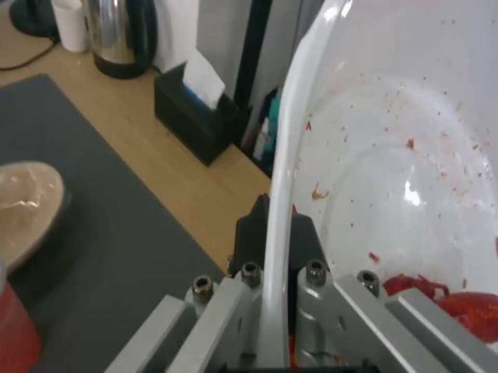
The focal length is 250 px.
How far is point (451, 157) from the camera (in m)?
0.17
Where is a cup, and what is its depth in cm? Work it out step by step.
Location: (70, 26)
Edges: (57, 27), (84, 23)
Size in the image = sqrt((84 - 57)^2 + (27 - 23)^2) = 27 px
True size: about 7.4 cm
Distance = focal length * true size / size in the image = 250 * 7.4 / 27 = 68.5 cm
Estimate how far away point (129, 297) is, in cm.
46.8
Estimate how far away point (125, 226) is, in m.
0.53
